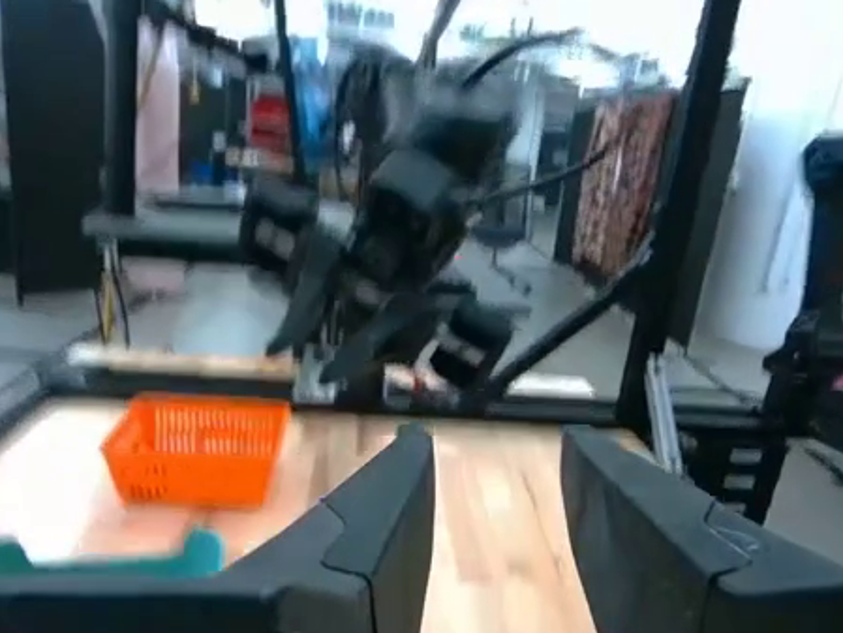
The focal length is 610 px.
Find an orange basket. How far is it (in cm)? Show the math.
Pixel: (216, 438)
Edge pixels: (102, 446), (276, 455)
Size in the image = sqrt((276 - 102)^2 + (455 - 446)^2) = 174 px
True size ≈ 16.1 cm
Distance from the camera = focal length * true size / size in the image = 610 * 16.1 / 174 = 56.4 cm
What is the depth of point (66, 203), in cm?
338.1
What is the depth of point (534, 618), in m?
0.461
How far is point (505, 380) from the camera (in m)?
0.777
